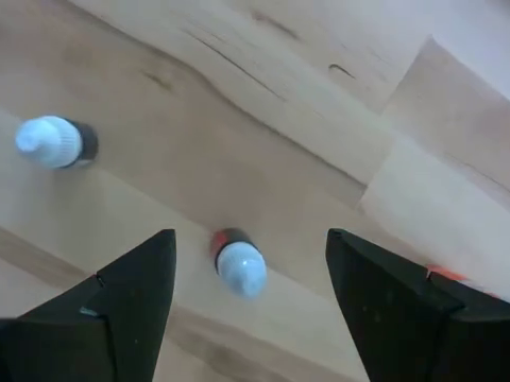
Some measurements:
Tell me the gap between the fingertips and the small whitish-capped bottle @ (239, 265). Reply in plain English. The gap between the jaw tips and the small whitish-capped bottle @ (239, 265) is about 0.7 in.
